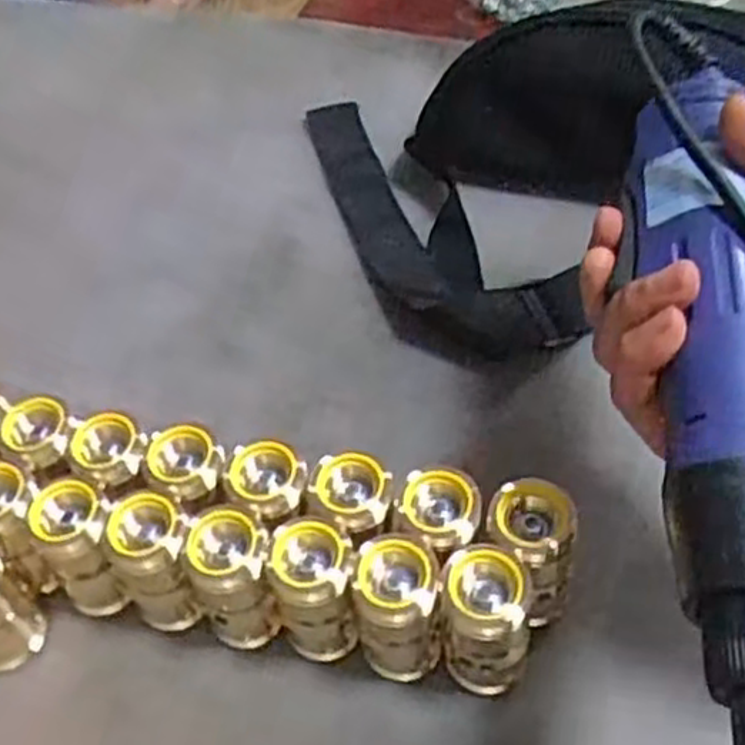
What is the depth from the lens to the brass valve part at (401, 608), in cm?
36.0
